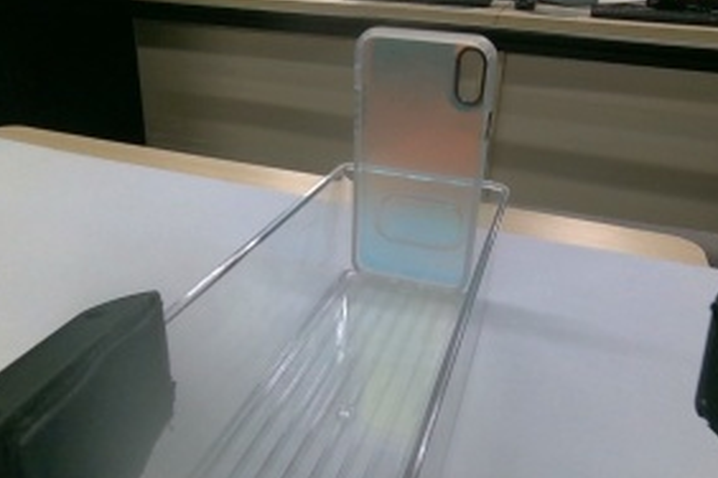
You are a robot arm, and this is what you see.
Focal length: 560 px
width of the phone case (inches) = 2.9
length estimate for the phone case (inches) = 5.6
